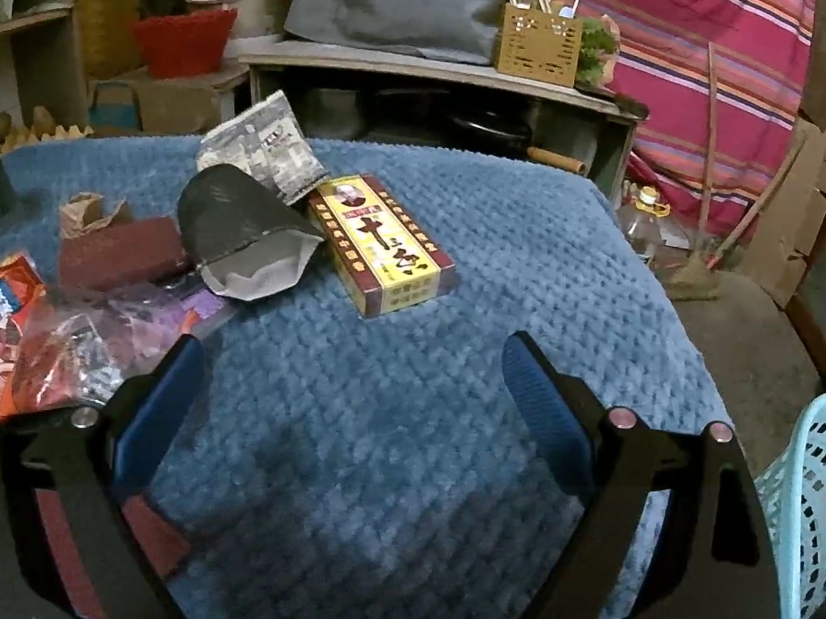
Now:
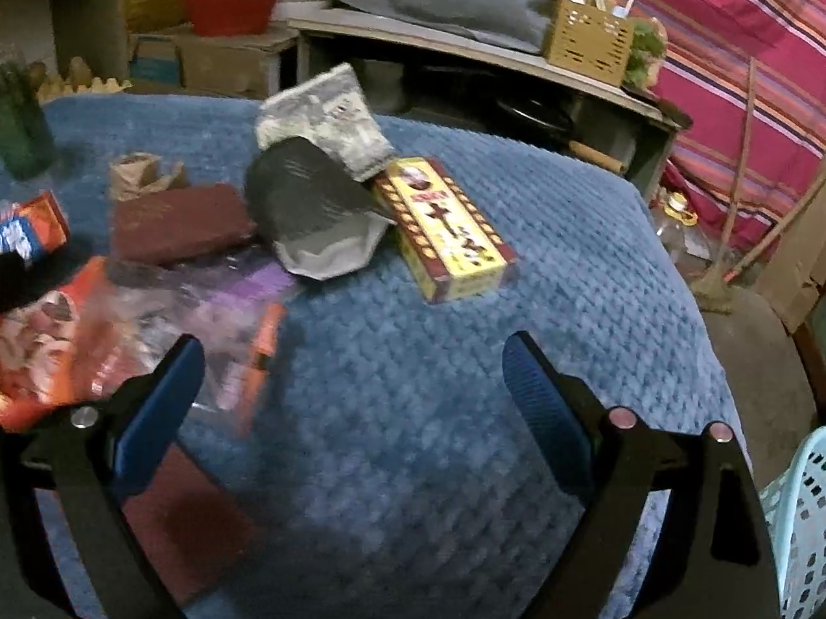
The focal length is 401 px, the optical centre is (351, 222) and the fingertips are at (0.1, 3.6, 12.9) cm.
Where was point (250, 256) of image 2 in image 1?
[185, 283]
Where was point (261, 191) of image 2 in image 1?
[189, 219]
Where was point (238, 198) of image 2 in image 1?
[175, 229]
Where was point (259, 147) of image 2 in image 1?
[194, 178]
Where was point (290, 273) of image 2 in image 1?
[217, 295]
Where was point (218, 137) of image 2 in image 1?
[163, 174]
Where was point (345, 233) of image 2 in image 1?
[275, 254]
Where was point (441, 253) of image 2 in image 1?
[371, 265]
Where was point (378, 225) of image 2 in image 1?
[310, 243]
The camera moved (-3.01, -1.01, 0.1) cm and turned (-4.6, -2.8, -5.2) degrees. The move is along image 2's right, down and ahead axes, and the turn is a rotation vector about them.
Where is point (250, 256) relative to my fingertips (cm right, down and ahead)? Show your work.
Match in image 1: (185, 283)
Lens distortion: too large to triangulate
Depth ≈ 22.7 cm
Right of the camera ≈ -5.9 cm
Down from the camera ≈ 2.0 cm
From the fingertips = (right, down, depth) - fingertips = (-5.9, 2.0, 22.7) - (0.1, 3.6, 12.9) = (-6.0, -1.6, 9.8) cm
Would the fingertips close on that exact spot? no
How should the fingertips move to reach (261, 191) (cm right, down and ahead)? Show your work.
Match in image 1: (189, 219)
Lens distortion: too large to triangulate
Depth ≈ 21.5 cm
Right of the camera = (x - centre x) · depth / focal length = (261 - 351) · 21.5 / 401 = -4.8 cm
Down from the camera = (y - centre y) · depth / focal length = (191 - 222) · 21.5 / 401 = -1.7 cm
From the fingertips = (right, down, depth) - fingertips = (-4.8, -1.7, 21.5) - (0.1, 3.6, 12.9) = (-4.9, -5.3, 8.6) cm
Would the fingertips close on that exact spot? no
